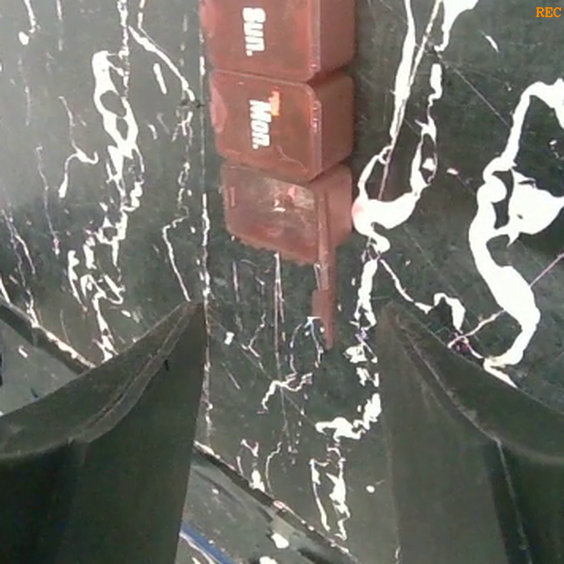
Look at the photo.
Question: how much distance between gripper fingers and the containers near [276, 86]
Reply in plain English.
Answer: Straight-line range from the fingertips to the containers near [276, 86]: 2.5 inches.

